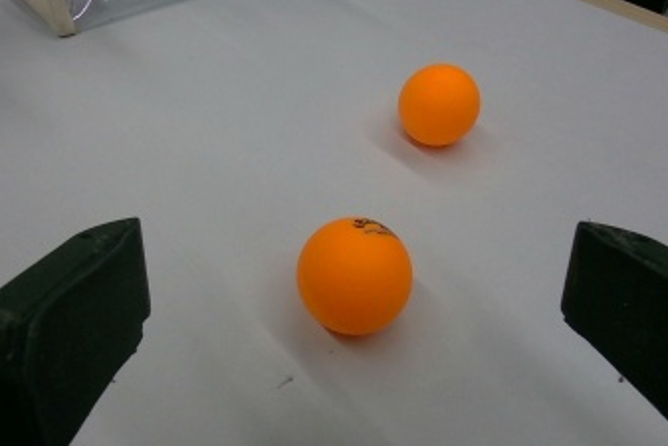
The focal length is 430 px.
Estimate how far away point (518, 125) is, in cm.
24.2
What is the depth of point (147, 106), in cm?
23.3
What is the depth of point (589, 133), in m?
0.24
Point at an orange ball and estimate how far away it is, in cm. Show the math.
Position in the image: (355, 264)
Opposite edges: (354, 219), (354, 334)
Apparent size = 334 - 219 = 115 px
Real size ≈ 3.7 cm
Depth = focal length · real size / apparent size = 430 · 3.7 / 115 = 13.8 cm
